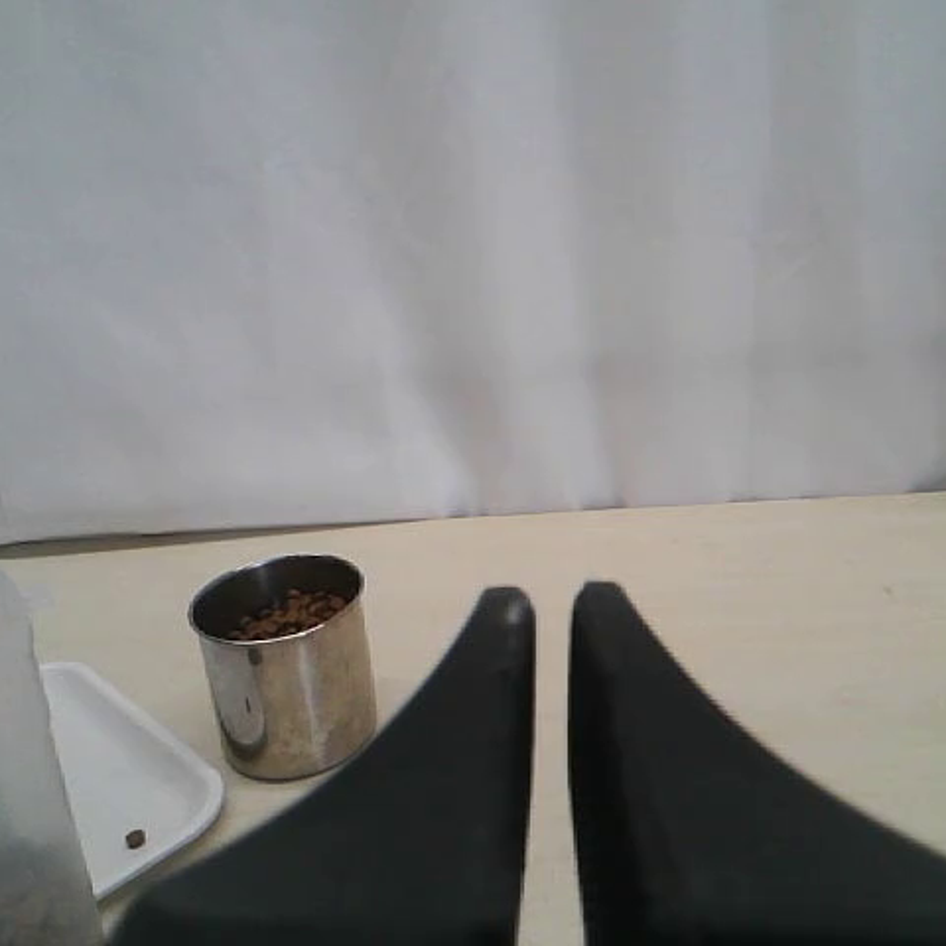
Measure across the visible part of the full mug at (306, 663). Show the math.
Physical size: about 7.6 cm
Endpoints: (211, 689), (369, 647)
Size in the image = sqrt((369 - 211)^2 + (689 - 647)^2) = 163 px
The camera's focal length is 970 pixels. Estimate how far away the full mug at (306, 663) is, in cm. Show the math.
Distance from the camera = focal length * physical size / size in the image = 970 * 7.6 / 163 = 45.2 cm
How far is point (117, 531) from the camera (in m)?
0.76
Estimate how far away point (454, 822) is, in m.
0.07
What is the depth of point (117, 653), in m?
0.59
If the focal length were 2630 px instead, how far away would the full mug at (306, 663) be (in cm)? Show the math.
Distance from the camera = focal length * physical size / size in the image = 2630 * 7.6 / 163 = 122.6 cm
